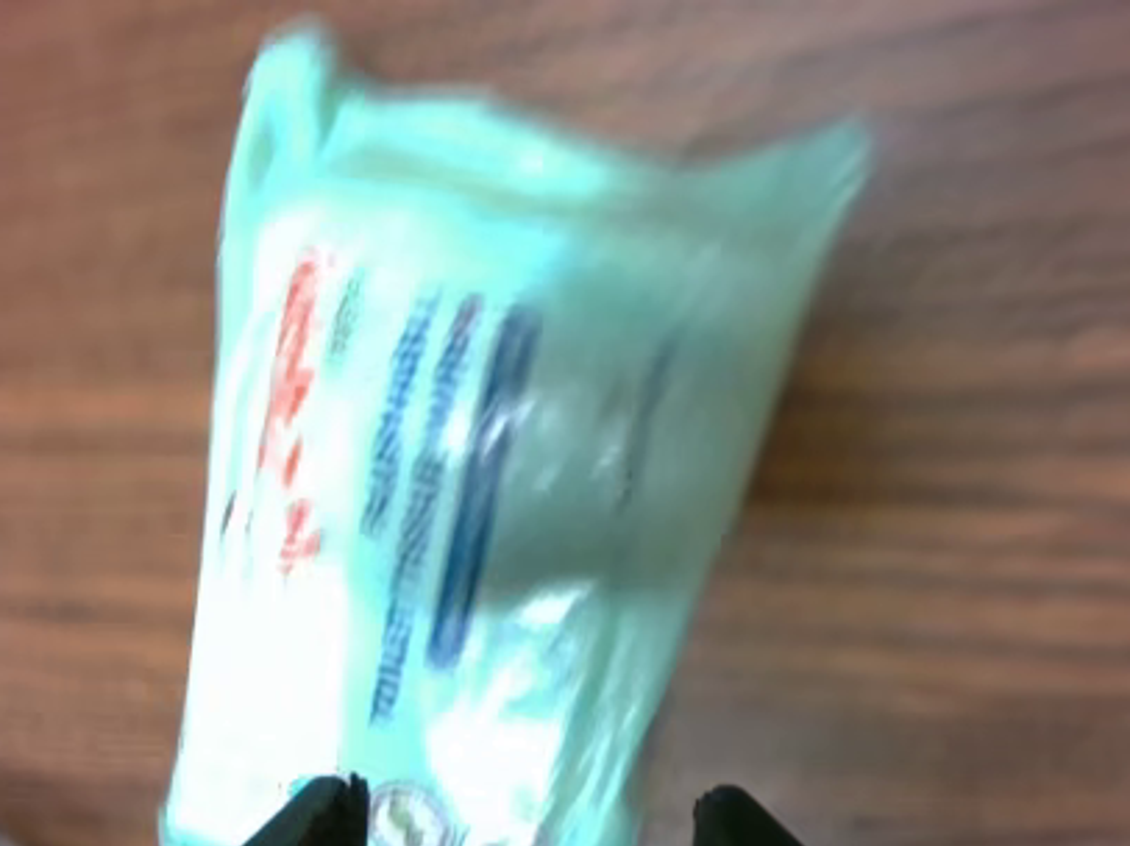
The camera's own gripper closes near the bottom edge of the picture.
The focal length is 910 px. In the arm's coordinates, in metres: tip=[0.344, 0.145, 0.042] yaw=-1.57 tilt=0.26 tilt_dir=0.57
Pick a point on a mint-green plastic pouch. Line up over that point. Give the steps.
Mint-green plastic pouch: pixel (485, 502)
Where the gripper would land: (565, 711)
Offset right in the image ~ -0.009 m
Offset up in the image ~ 0.030 m
Image right, in the arm's axes = (cos(yaw), sin(yaw)) = (cos(-1.57), sin(-1.57)) = (0.001, -1.000)
Image up, in the arm's axes = (-sin(yaw), cos(yaw)) = (1.000, 0.001)
Move = offset right * image right + offset up * image up = -0.009 * (0.001, -1.000) + 0.030 * (1.000, 0.001) = (0.030, 0.009) m
New position = tip + move = (0.344, 0.145) + (0.030, 0.009) = (0.374, 0.154) m
Length of the move = sqrt(0.030**2 + 0.009**2) = 0.031 m
Lined up already (within 0.02 m)? 0.031 >= 0.02, so no
